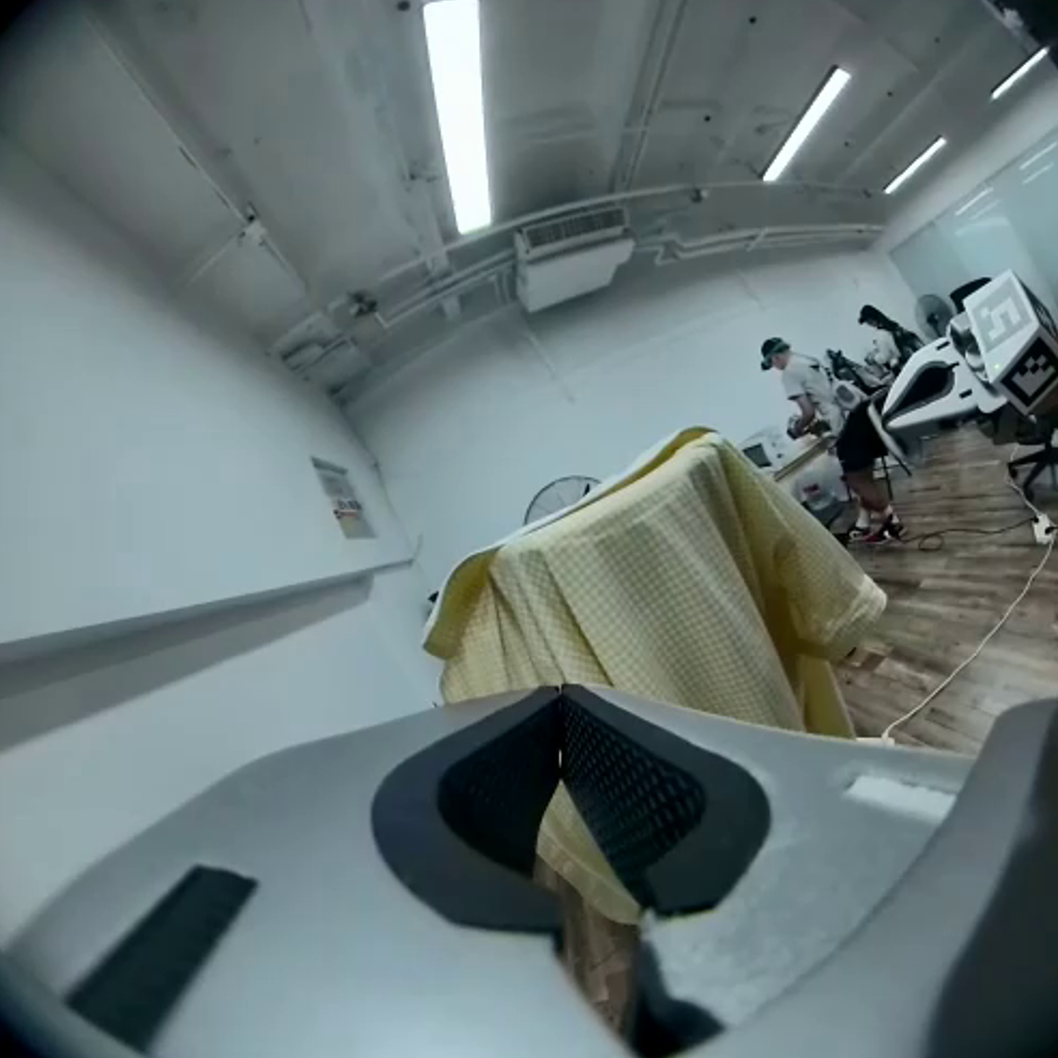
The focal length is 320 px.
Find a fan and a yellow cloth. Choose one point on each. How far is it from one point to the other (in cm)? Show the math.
Fan: pixel (566, 489), depth ≈ 251.6 cm
Yellow cloth: pixel (665, 581), depth ≈ 24.2 cm
Gap in the image plane ≈ 29.1 cm
Depth gap = 251.6 − 24.2 = 227.4 cm
Total distance = √(gap in the image plane² + depth gap²) = √(29.1² + 227.4²) = 229.3 cm
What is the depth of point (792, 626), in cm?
33.1
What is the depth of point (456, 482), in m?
2.73
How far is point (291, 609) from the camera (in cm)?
118.1
